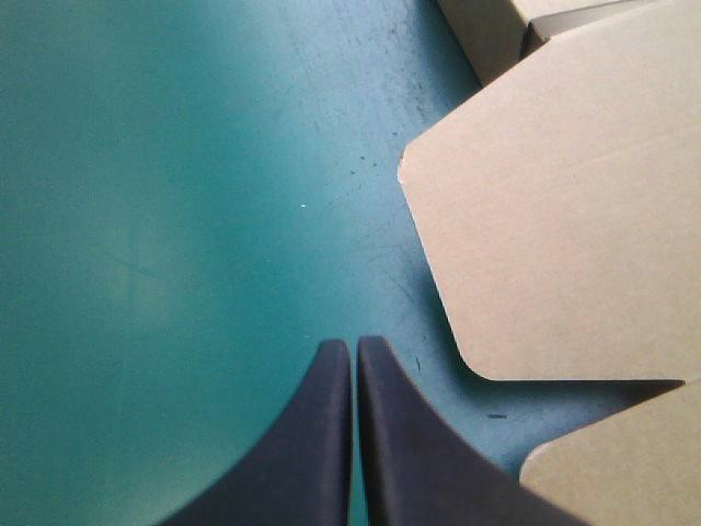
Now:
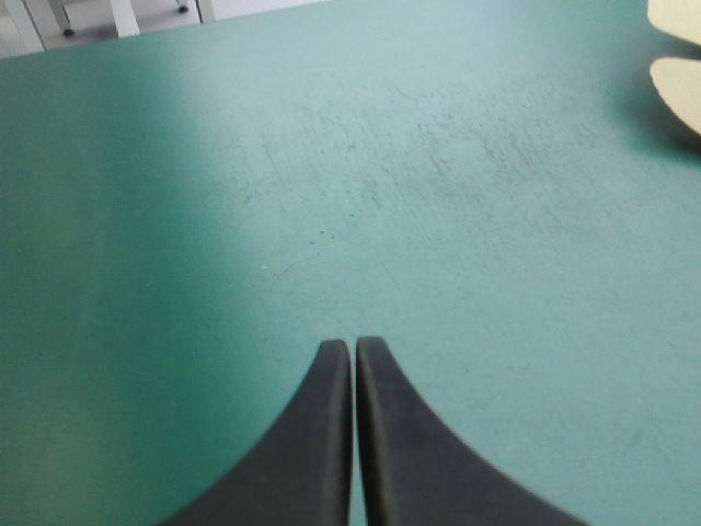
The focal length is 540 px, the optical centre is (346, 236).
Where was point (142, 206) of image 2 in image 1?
[166, 127]
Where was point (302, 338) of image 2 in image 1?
[348, 290]
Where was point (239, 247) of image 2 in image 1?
[274, 179]
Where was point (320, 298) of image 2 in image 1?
[364, 244]
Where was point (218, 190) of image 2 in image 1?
[244, 102]
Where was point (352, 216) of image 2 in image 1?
[395, 135]
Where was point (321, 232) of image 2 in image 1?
[361, 159]
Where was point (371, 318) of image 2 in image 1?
[418, 267]
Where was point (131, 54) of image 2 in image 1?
out of view
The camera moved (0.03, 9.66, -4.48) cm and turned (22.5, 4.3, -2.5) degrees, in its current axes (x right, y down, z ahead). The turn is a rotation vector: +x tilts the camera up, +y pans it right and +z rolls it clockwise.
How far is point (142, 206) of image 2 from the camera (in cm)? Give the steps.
Match in image 1: (166, 127)
Lens distortion: small
Without the rotation = (166, 127) rotated by (-22.5, -4.3, 2.5) degrees = (121, 333)
Disparity in y = 333 − 206 = 127 px
Pixels from centre = 333 − 236 = 97 px
Depth = (focal length × move down − pixels from centre × move ahead) ÷ disparity = (540 × 9.66 − 97 × (-4.48)) ÷ 127 = (5216.4 − (-434.56)) ÷ 127 = 5650.96 ÷ 127 = 44.5 cm
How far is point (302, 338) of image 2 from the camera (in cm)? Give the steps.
Match in image 1: (348, 290)
Lens distortion: small
Without the rotation = (348, 290) rotated by (-22.5, -4.3, 2.5) degrees = (297, 525)
Disparity in y = 525 − 338 = 187 px
Pixels from centre = 525 − 236 = 289 px
Depth = (focal length × move down − pixels from centre × move ahead) ÷ disparity = (540 × 9.66 − 289 × (-4.48)) ÷ 187 = (5216.4 − (-1294.72)) ÷ 187 = 6511.12 ÷ 187 = 34.8 cm
